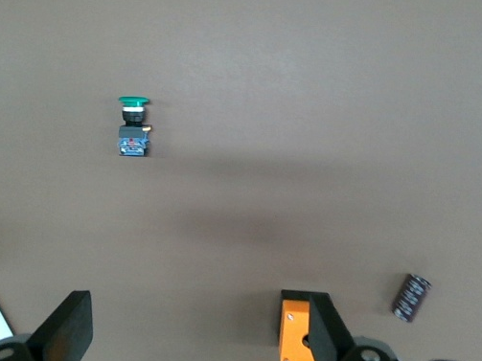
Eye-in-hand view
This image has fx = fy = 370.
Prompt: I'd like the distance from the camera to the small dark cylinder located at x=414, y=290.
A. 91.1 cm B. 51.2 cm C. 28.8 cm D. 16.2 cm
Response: B.

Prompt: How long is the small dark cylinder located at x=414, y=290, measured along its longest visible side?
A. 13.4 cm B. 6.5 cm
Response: B.

